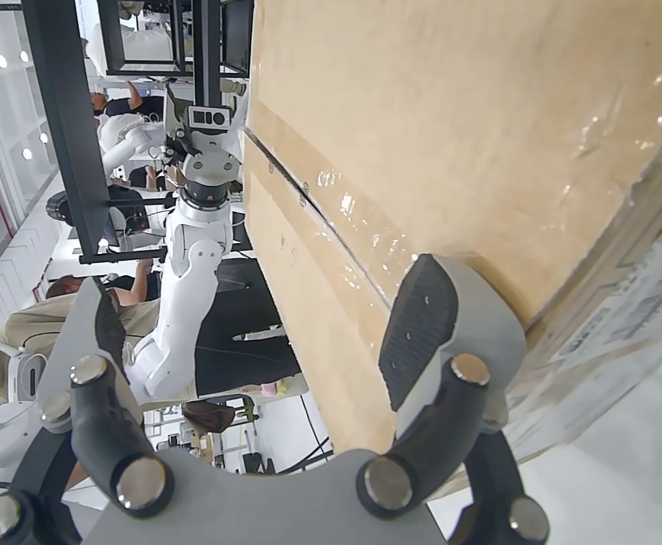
- Need to know if the spot at pixel x=511, y=184 is further from the camera than the spot at pixel x=265, y=314. Answer yes or no.
- no
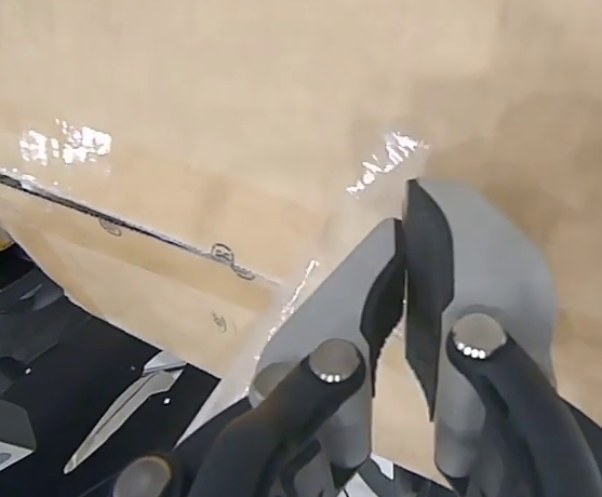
- Need to know if the spot at pixel x=490, y=64 is further from the camera than the spot at pixel x=446, y=260. Answer yes or no.
- yes
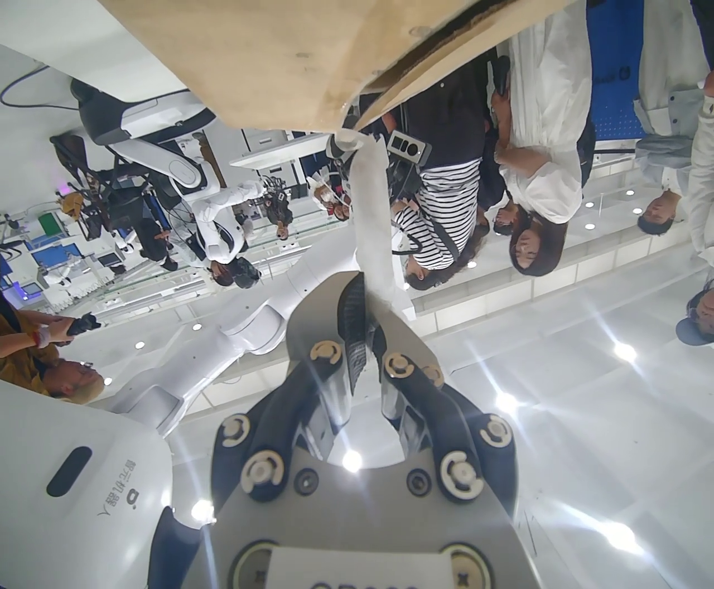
- Need to know if the spot at pixel x=327, y=311 is further from the camera than the spot at pixel x=234, y=120. Answer yes or no.
- no
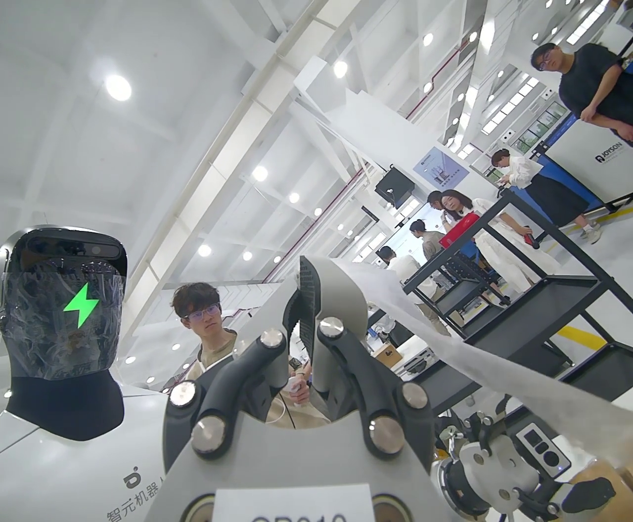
- Need to know if the spot at pixel x=65, y=258 is further from the camera than the spot at pixel x=455, y=246. Answer yes or no.
- no
